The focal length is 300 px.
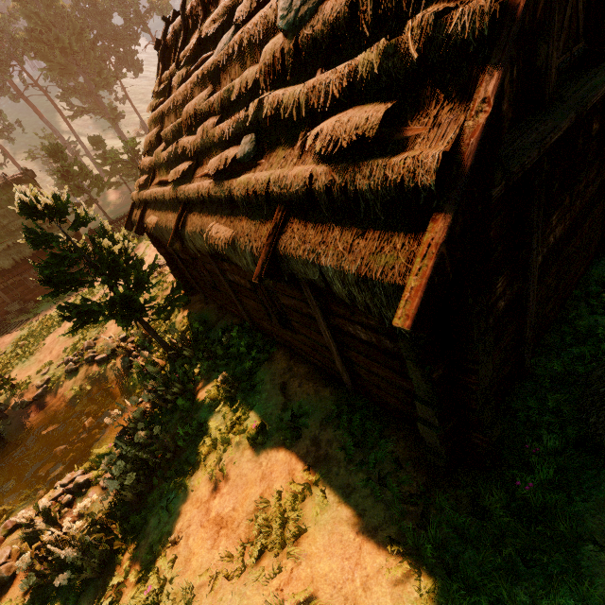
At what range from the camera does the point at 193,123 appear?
6879mm

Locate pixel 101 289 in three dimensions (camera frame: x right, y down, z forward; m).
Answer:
(-12.48, -0.79, 18.80)

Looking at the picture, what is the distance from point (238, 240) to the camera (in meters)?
4.63

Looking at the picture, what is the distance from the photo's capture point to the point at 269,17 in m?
4.46

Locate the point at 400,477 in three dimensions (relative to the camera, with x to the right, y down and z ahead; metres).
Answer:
(1.46, 2.62, 4.51)

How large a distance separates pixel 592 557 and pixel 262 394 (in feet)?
17.8

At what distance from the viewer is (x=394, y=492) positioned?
4.32 m

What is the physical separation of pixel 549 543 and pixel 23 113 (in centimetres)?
11384

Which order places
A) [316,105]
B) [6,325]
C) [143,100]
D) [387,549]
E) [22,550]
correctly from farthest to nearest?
[143,100] > [6,325] > [22,550] > [387,549] > [316,105]

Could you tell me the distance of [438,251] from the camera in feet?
7.04

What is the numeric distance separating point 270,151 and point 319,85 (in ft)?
3.76

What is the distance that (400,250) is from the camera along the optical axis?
8.13 ft

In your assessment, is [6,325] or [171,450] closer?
[171,450]

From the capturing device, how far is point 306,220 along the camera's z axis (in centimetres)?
346

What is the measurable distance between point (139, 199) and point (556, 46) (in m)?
11.7

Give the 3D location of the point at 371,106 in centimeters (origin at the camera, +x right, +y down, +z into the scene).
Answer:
(64, -184, 284)

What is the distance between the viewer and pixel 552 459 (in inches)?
146

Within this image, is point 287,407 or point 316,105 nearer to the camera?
point 316,105

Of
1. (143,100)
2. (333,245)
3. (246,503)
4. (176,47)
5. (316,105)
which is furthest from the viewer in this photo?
(143,100)

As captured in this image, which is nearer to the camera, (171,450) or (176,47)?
(171,450)

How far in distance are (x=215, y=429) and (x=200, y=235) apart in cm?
440

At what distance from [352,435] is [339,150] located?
14.7 feet

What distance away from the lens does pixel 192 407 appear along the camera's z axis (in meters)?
8.27
